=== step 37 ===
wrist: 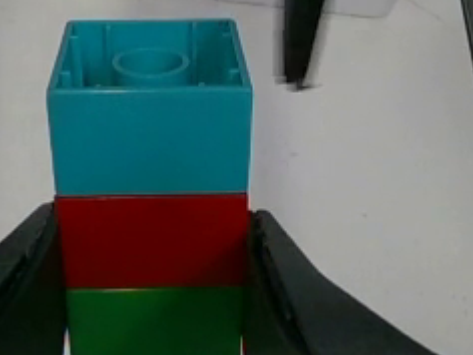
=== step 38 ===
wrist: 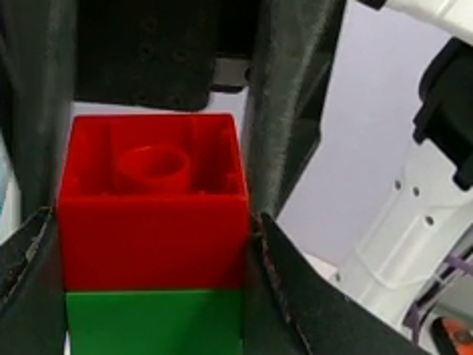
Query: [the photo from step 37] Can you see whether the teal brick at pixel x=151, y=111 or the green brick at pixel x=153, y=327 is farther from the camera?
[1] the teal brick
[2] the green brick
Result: [2] the green brick
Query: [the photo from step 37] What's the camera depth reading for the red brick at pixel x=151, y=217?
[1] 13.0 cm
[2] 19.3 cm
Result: [1] 13.0 cm
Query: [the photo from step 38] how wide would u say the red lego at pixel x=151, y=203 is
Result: 3.1 cm
